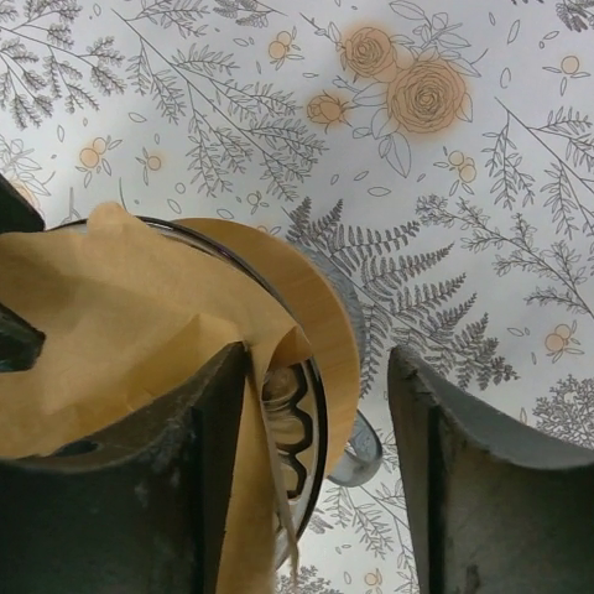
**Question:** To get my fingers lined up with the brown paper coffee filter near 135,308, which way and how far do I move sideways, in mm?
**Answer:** Left 51 mm.

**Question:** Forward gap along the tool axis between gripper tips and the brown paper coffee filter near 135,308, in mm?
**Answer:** 5 mm.

